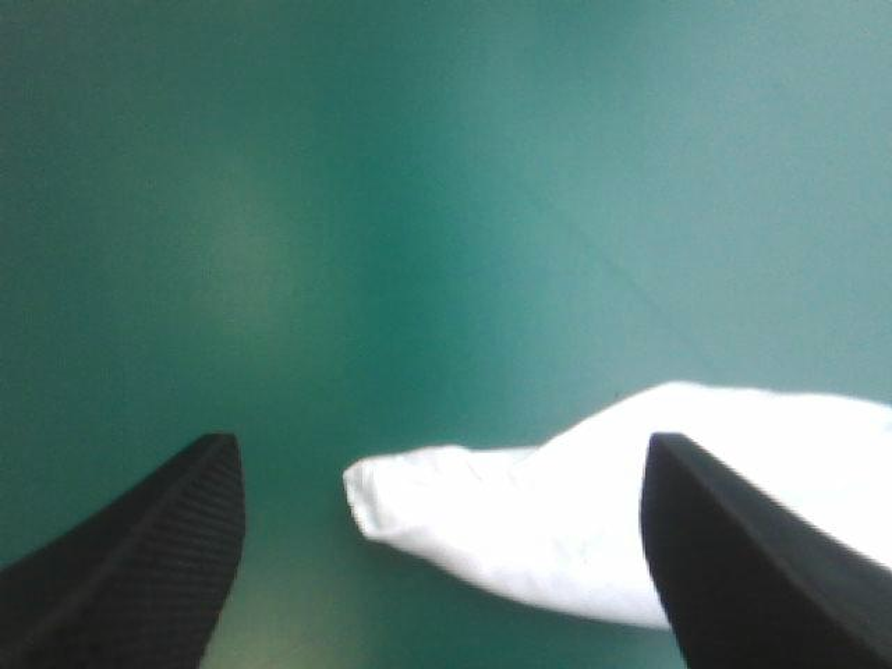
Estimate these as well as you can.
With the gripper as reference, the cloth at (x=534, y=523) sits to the right.
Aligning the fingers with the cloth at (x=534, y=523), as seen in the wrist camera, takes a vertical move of 0.08m down.
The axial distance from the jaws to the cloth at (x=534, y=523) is 0.09m.
